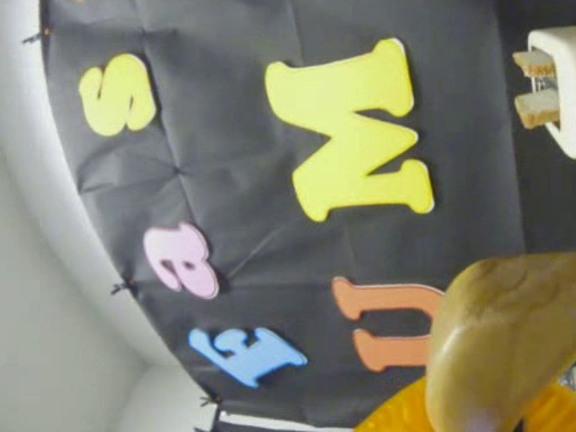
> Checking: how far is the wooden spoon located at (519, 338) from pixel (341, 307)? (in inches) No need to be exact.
About 37 in
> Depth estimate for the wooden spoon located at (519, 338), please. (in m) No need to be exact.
About 0.07 m
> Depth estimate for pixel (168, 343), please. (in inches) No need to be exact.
About 53 in
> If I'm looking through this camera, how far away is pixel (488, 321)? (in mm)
About 74 mm
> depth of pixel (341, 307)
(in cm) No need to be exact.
About 99 cm
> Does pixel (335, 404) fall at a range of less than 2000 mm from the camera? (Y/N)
Y
